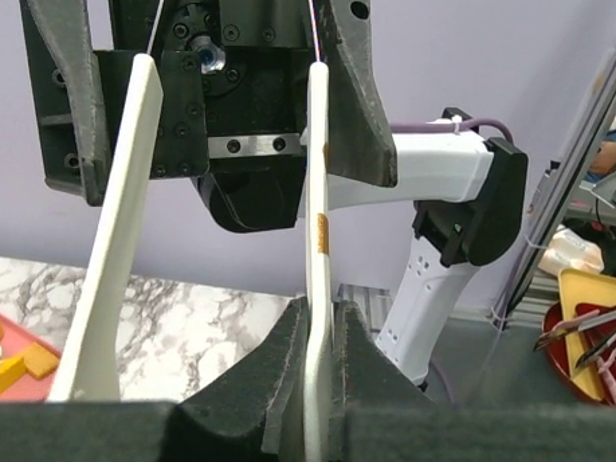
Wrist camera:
The spot at pixel (175,207) lies at roughly 882mm from the camera.
The distance from the camera to the spot at pixel (442,67) comes out to 738mm.
The camera is separated from the spot at pixel (211,344) by 816mm.
From the look of it, the spot at pixel (388,90) is 761mm from the camera.
Of the spot at pixel (24,374) and the spot at pixel (82,101), the one with the larger depth is the spot at pixel (24,374).
The vector from the spot at pixel (24,374) to the spot at pixel (388,90) has a length of 633mm.
The estimated depth of the spot at pixel (164,106) from the camera is 210mm.
Going straight from the spot at pixel (164,106) to the spot at pixel (211,344) covers 651mm.
